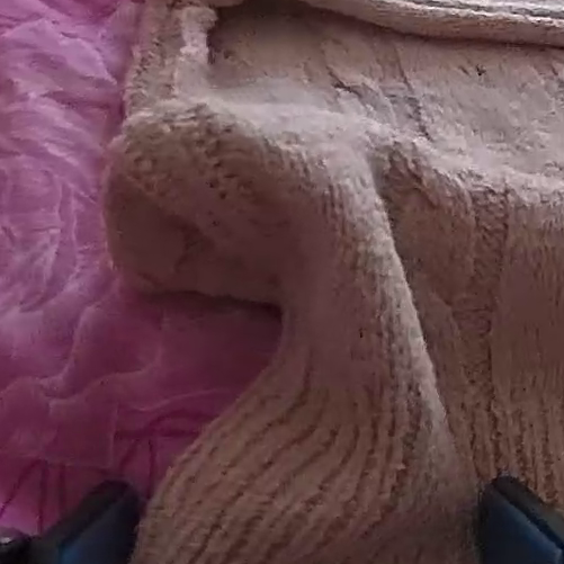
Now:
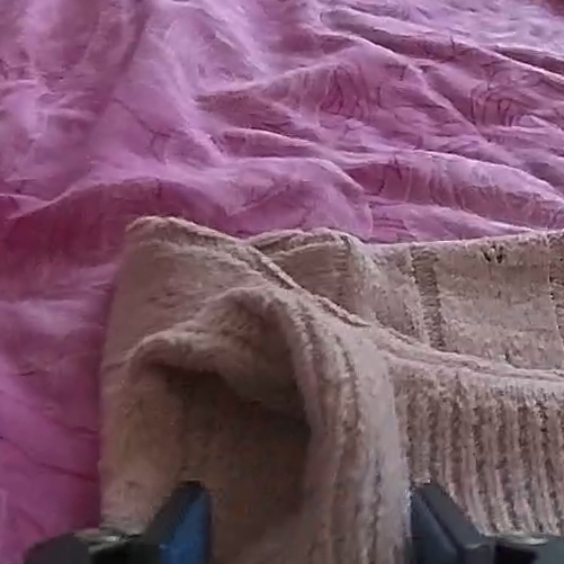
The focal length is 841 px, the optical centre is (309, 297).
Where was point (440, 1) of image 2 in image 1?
out of view
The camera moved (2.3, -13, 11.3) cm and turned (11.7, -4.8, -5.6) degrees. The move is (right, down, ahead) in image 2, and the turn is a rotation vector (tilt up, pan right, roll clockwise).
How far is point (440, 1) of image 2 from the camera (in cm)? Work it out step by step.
Same point in image 1: out of view, so can't triangulate
Depth ≈ 48.5 cm
